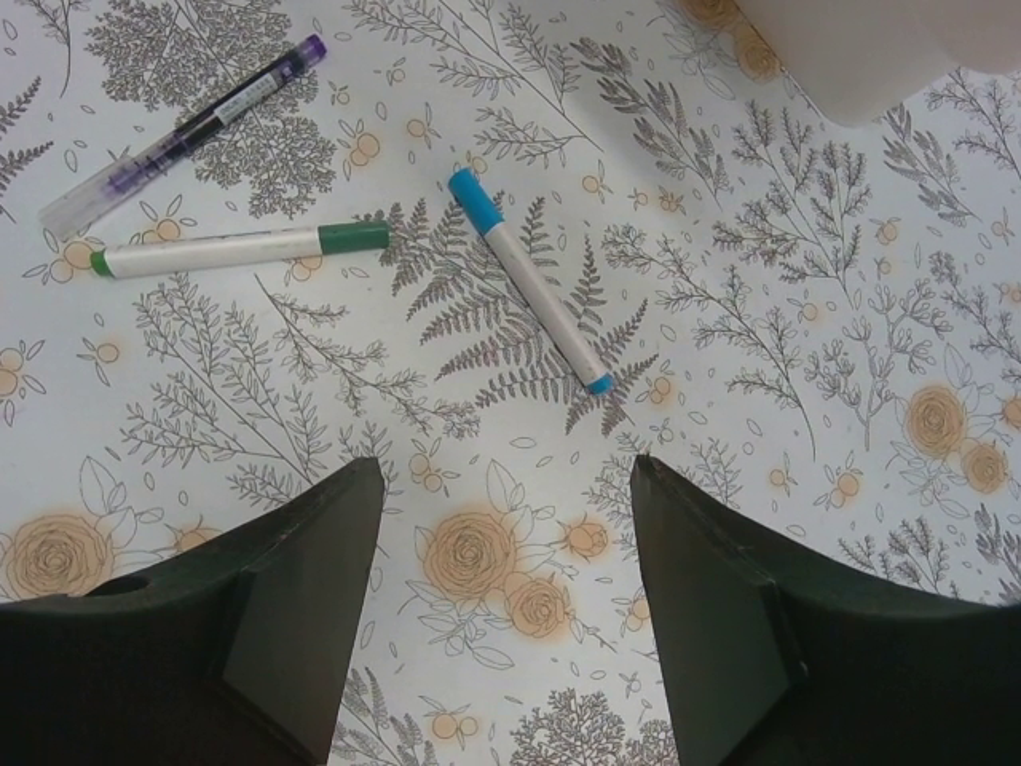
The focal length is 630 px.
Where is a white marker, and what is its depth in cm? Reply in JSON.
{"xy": [367, 235], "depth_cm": 28.1}
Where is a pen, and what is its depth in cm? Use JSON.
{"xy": [559, 323], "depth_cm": 29.4}
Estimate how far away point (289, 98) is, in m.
0.28
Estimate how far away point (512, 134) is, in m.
0.30
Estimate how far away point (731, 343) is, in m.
0.32
